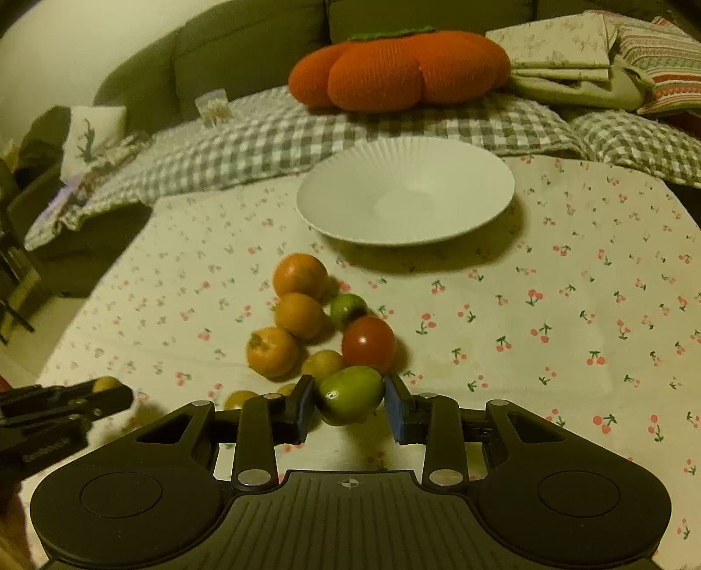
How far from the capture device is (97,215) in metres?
0.573

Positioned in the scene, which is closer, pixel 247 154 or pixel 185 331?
pixel 185 331

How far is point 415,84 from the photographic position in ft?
1.103

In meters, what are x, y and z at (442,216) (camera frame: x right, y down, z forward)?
(0.085, -0.081, 0.290)

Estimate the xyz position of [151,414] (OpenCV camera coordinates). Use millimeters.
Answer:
(-159, 88, 214)

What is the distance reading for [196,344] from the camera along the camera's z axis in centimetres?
25.5

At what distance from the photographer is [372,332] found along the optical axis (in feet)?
0.623

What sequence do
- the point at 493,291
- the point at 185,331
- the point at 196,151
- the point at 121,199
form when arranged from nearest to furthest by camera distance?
the point at 493,291 → the point at 185,331 → the point at 196,151 → the point at 121,199

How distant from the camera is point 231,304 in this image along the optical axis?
0.280 metres

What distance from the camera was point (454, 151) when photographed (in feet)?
1.061

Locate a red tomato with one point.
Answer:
[368,344]

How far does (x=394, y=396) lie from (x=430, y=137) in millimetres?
332

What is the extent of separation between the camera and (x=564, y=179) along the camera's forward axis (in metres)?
0.300

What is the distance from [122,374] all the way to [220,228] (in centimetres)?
21.5

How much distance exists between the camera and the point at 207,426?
3.06 inches

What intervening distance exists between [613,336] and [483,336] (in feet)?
0.330

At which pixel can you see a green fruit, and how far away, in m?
(351, 395), 0.127 m

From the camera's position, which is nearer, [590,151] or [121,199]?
[590,151]

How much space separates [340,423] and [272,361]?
8.8 centimetres
